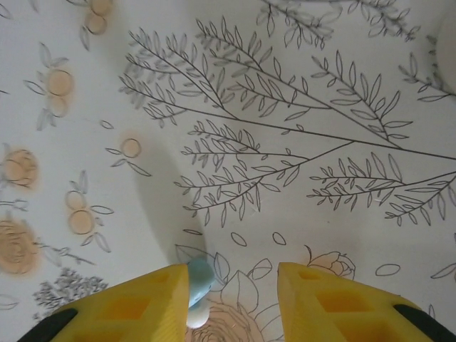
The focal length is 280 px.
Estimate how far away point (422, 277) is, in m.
0.10
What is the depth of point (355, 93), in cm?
9.5
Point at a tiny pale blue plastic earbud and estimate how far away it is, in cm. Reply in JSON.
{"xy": [201, 277], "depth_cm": 10.8}
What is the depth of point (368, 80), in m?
0.09
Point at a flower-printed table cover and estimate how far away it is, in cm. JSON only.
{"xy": [252, 135], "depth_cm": 10.4}
